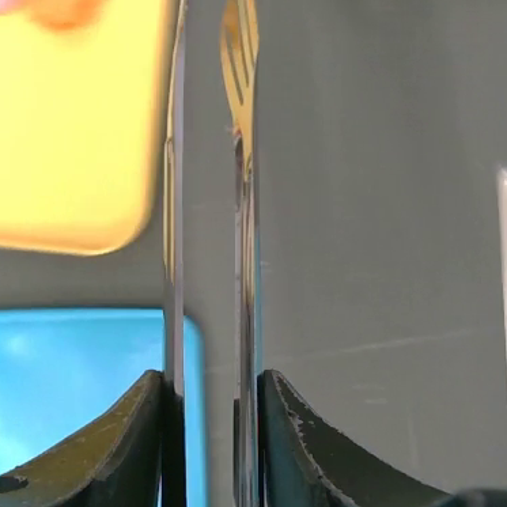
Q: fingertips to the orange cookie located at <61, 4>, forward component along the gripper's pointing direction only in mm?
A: About 274 mm.
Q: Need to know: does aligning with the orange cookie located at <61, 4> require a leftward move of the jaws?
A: Yes.
